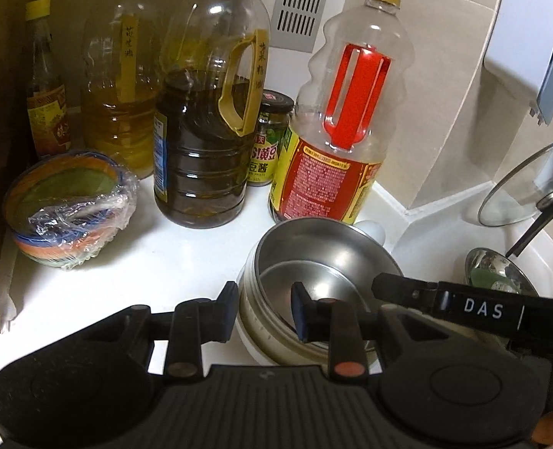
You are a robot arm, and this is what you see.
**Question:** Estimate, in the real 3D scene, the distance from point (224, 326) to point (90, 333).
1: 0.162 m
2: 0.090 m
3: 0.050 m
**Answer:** 3

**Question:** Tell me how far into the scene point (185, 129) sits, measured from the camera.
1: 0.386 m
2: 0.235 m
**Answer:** 2

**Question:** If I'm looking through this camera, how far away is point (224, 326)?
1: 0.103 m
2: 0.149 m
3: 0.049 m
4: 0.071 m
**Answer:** 1

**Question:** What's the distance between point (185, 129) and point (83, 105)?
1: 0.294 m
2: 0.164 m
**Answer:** 2

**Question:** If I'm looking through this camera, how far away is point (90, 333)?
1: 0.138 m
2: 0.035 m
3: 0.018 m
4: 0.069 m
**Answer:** 4

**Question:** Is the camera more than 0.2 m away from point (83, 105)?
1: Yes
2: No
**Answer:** 1

